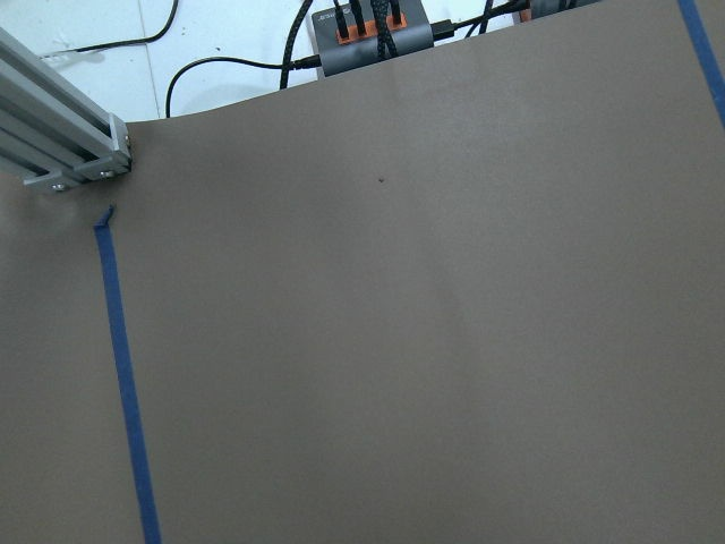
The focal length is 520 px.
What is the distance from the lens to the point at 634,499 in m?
0.292

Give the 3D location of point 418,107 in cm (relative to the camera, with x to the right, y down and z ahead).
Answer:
(3.6, -10.7, 34.3)

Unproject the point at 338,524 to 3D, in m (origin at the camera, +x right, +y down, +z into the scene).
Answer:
(-0.015, 0.147, 0.304)

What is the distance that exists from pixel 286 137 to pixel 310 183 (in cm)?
3.6

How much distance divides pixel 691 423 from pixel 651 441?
2.5 centimetres

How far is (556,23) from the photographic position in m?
0.344

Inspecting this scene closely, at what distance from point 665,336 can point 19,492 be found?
40.4cm

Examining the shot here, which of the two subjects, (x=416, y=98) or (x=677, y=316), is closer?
(x=677, y=316)

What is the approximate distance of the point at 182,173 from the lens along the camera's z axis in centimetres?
35.0

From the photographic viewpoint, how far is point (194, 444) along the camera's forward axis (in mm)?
320

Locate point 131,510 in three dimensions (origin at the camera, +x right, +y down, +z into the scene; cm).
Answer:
(-14.1, 14.6, 31.7)

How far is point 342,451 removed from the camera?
0.311 m

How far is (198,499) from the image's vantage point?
1.031 ft

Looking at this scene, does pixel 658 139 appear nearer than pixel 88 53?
Yes

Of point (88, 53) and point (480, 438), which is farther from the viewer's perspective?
point (88, 53)

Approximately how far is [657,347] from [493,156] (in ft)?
0.489

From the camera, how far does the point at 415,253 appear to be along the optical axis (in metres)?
0.327

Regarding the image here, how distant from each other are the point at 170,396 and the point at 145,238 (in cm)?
10.4

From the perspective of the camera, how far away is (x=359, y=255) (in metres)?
0.330

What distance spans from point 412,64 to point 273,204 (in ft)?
0.432

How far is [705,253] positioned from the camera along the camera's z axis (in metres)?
0.310

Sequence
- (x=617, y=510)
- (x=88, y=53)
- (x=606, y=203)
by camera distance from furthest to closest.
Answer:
(x=88, y=53) > (x=606, y=203) > (x=617, y=510)

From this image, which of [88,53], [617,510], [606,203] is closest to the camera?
[617,510]
